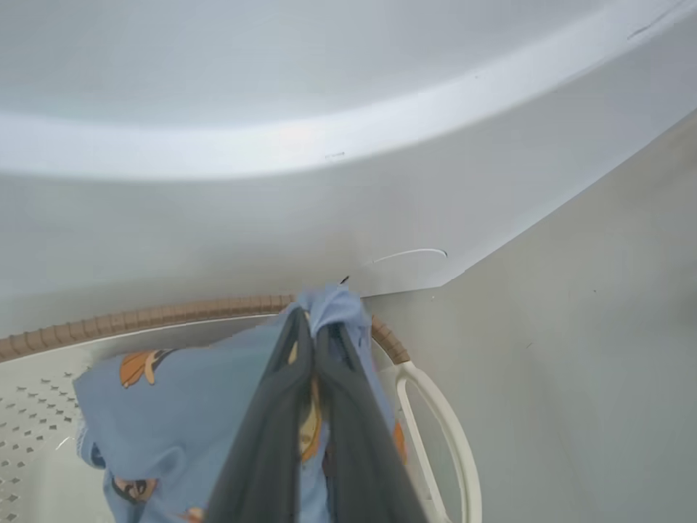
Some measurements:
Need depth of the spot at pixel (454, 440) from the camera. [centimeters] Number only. 20.9
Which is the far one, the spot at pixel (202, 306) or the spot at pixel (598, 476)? spot at pixel (598, 476)
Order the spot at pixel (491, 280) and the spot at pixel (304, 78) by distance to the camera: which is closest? spot at pixel (304, 78)
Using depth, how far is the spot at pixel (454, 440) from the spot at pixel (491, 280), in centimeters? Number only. 32.6
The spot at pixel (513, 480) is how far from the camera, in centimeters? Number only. 38.6
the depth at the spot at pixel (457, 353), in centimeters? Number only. 42.7
